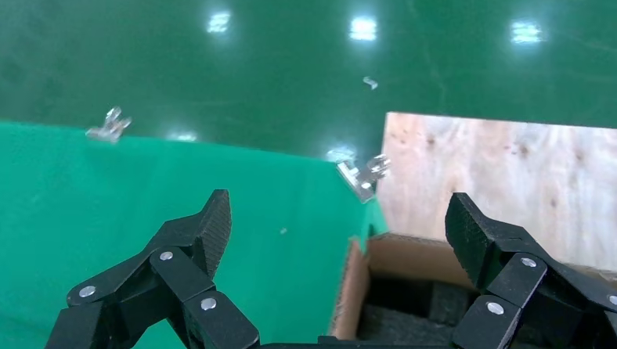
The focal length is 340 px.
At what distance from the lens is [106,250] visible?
0.549 m

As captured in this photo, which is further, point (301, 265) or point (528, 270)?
point (301, 265)

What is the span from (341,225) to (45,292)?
1.598 feet

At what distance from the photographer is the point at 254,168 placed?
53.0 centimetres

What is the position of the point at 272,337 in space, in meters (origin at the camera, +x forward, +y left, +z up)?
(0.433, 0.046, -0.210)

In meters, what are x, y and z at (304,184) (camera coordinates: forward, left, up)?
(0.505, 0.006, -0.015)

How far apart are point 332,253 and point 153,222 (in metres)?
0.292

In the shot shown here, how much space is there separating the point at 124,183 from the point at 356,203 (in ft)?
1.279

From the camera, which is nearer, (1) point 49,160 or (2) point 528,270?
(2) point 528,270

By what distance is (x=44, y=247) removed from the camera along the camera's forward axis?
0.578 m

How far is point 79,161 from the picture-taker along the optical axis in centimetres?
62.1

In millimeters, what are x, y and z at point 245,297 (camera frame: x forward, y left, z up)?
(465, 86, -169)

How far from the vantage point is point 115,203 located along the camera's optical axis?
0.572 metres

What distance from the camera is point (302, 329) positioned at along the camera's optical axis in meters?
0.430

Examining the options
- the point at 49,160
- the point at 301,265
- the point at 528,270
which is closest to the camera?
the point at 528,270

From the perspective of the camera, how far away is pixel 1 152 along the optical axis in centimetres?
66.8

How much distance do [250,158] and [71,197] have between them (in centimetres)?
33.2

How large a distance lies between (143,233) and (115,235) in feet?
0.172

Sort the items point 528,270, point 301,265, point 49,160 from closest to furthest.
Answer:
point 528,270 → point 301,265 → point 49,160

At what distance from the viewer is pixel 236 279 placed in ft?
1.566

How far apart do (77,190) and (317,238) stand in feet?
1.436

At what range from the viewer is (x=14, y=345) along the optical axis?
537 millimetres
